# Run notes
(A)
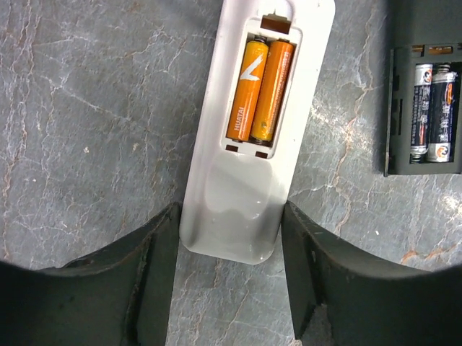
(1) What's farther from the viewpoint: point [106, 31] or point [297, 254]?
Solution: Point [106, 31]
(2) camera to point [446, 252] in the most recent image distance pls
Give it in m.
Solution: 0.155 meters
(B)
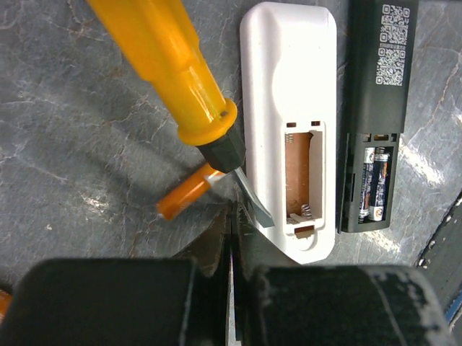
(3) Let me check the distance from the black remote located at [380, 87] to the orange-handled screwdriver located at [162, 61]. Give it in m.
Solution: 0.134 meters
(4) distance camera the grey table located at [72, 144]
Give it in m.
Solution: 0.124 meters
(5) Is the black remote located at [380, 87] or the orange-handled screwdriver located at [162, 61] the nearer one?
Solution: The orange-handled screwdriver
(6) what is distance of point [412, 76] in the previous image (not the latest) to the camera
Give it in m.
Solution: 0.130 meters
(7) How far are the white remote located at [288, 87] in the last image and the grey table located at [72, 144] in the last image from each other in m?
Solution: 0.100 meters
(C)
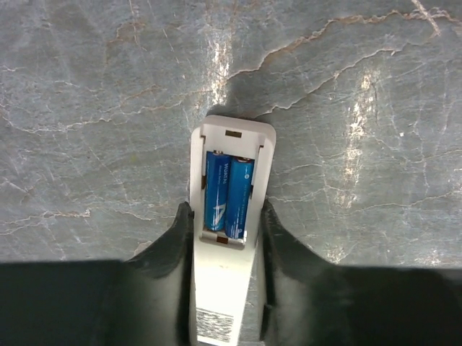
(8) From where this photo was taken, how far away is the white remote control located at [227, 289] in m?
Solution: 0.155 meters
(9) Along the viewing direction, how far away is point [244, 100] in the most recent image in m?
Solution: 0.129 meters
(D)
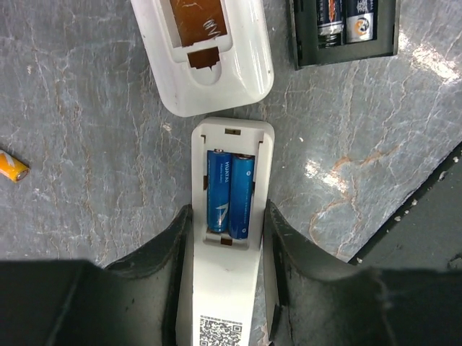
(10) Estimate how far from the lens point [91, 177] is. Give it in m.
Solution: 0.160 meters
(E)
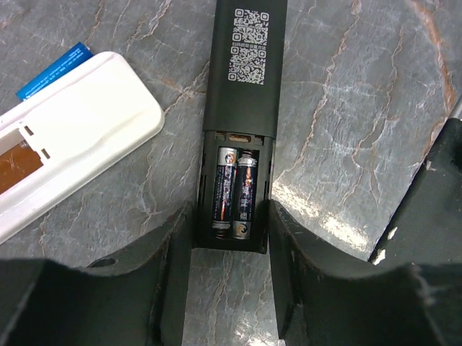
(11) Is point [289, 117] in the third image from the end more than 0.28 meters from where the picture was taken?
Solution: Nope
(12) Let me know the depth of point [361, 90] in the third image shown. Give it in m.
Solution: 0.121 meters
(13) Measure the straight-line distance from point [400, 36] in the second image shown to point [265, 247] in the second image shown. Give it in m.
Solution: 0.142 meters
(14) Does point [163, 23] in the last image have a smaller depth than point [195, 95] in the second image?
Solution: Nope
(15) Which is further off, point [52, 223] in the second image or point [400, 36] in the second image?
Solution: Point [400, 36] in the second image
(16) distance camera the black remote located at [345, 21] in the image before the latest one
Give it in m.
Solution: 0.106 meters
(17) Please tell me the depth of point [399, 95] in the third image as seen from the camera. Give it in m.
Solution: 0.120 meters
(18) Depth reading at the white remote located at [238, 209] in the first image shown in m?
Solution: 0.132 meters
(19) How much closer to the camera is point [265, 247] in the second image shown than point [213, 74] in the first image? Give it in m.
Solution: 0.035 meters
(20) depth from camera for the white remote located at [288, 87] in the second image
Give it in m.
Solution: 0.130 meters
